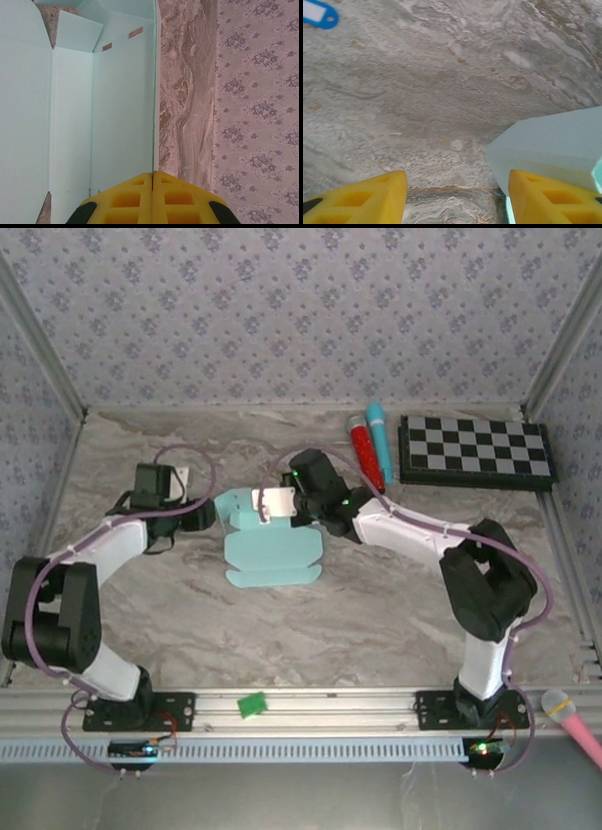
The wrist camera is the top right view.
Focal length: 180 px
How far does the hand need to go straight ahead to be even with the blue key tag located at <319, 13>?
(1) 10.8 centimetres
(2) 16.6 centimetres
(1) 10.8 centimetres

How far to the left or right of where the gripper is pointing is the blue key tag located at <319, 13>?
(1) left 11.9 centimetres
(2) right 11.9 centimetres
(1) left 11.9 centimetres

